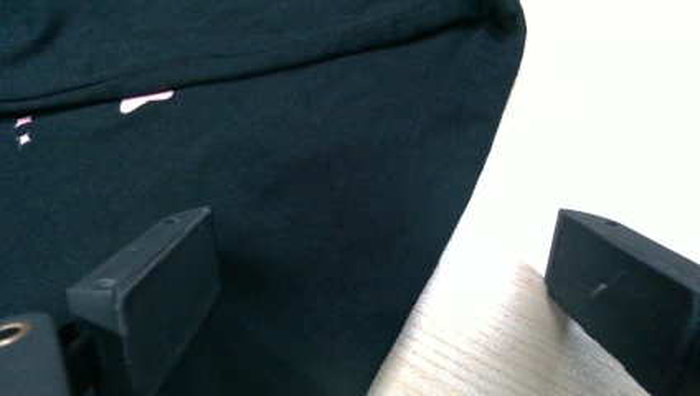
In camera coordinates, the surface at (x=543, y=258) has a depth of four inches.
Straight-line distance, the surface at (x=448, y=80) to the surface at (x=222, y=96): three inches.
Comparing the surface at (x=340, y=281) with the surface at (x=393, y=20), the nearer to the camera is the surface at (x=340, y=281).
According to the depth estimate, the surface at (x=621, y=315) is three inches from the camera.
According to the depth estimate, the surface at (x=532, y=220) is five inches from the camera.
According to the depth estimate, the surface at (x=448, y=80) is four inches from the camera.
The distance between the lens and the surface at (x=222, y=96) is five inches.
